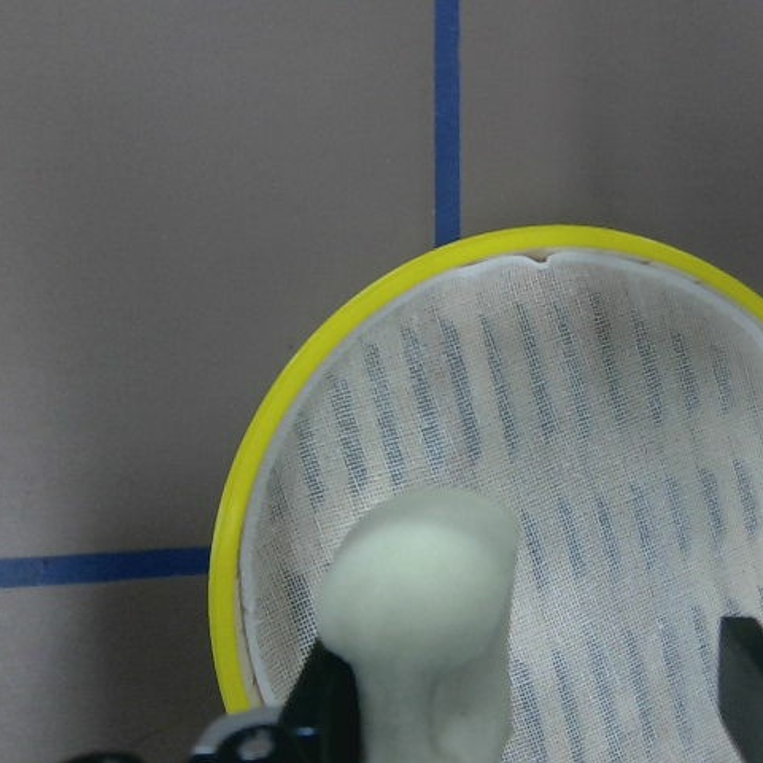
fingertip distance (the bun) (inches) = 1.0
